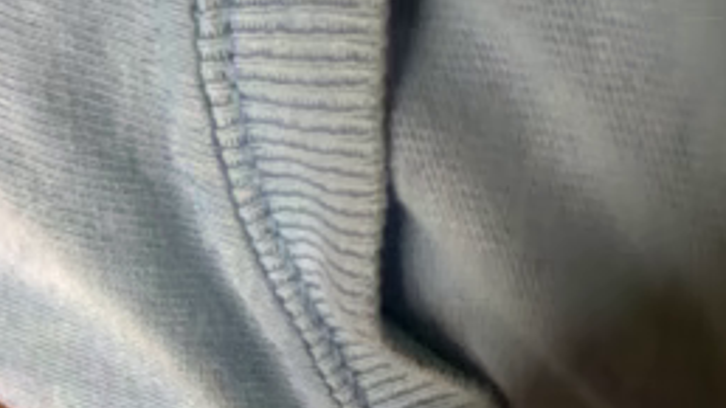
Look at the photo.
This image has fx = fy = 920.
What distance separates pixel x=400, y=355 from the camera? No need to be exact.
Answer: 89 mm
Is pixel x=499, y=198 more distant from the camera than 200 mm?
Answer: No
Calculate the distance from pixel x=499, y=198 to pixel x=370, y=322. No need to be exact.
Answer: 20 mm
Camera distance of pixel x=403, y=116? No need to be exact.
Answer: 76 mm
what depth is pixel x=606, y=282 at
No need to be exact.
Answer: 77 mm
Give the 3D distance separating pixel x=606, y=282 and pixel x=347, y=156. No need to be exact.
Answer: 25 mm
